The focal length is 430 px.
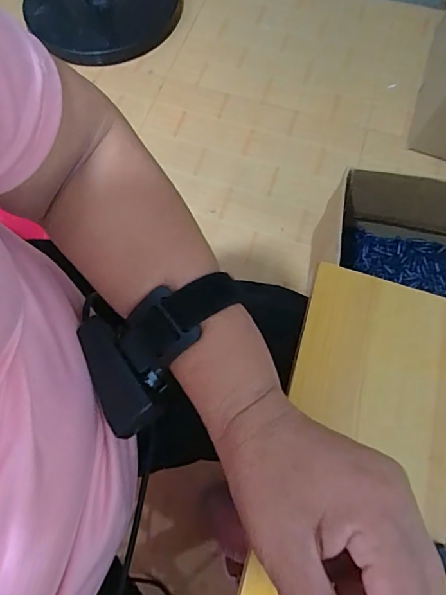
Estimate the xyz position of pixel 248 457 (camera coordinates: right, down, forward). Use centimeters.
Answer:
(1.1, 7.3, 22.0)

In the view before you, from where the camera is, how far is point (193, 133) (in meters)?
0.932

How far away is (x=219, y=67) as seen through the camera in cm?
98.6

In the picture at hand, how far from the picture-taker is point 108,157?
239 mm

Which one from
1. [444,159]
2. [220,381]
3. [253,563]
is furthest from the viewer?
[444,159]

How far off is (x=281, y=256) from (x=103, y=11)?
0.827 meters

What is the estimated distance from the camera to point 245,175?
3.003 ft

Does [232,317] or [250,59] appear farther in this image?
[250,59]

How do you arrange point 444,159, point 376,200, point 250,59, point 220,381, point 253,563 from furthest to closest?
point 250,59 → point 444,159 → point 376,200 → point 253,563 → point 220,381

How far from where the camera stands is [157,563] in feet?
2.384

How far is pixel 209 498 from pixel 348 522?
58.4 centimetres

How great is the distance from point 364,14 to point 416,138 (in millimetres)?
383

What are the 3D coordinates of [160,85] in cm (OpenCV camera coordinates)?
(-14.7, -50.6, 95.8)

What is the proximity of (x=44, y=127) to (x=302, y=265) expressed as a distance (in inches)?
28.20

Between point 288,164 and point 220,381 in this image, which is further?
point 288,164

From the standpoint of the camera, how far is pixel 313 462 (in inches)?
8.14

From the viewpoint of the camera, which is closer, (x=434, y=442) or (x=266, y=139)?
(x=434, y=442)

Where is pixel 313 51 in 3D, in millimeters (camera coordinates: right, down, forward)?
(216, -589, 967)

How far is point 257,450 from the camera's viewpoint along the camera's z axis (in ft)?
0.717

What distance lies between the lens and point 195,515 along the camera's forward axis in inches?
28.98

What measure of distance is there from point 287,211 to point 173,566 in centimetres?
63.7

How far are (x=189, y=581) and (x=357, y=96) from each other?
38.98 inches

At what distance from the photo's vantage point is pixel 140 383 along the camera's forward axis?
0.258m
